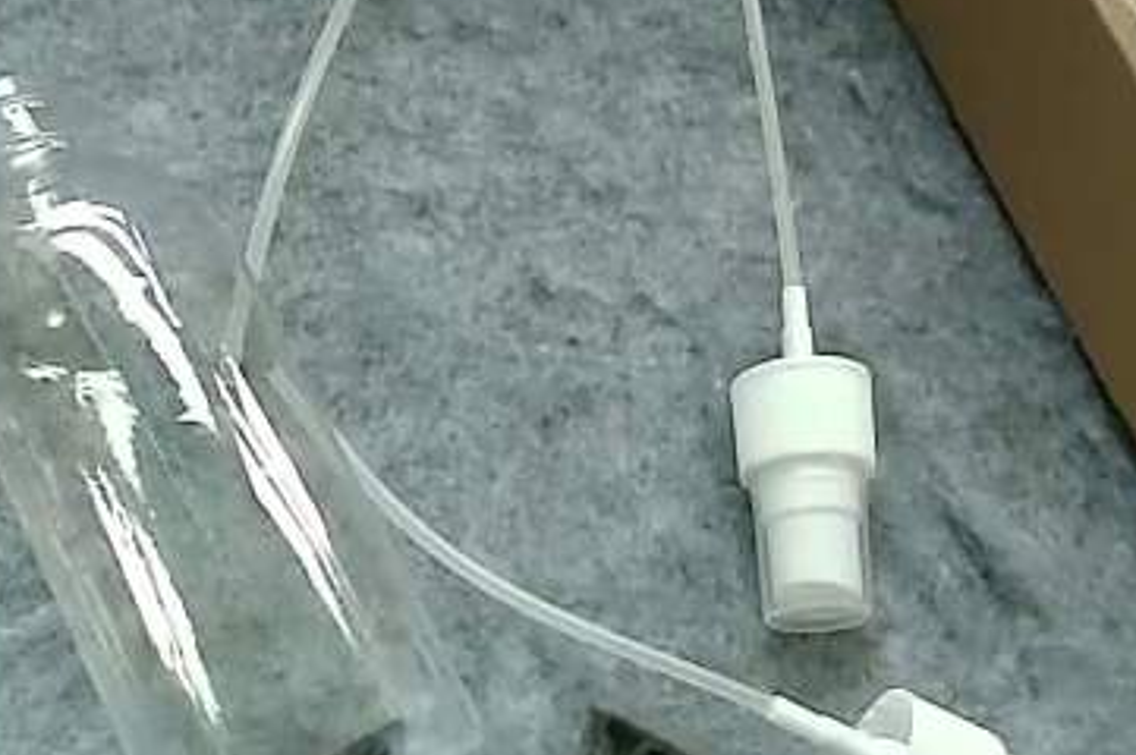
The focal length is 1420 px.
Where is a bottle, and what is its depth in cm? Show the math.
Pixel: (228, 577)
Endpoints: (13, 504), (291, 372)
Apparent size = √((291 - 13)² + (504 - 372)²) = 308 px
Real size ≈ 4.7 cm
Depth = focal length × real size / apparent size = 1420 × 4.7 / 308 = 21.7 cm
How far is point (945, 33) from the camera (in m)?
0.28
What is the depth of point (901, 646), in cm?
23.4
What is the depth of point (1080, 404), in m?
0.27
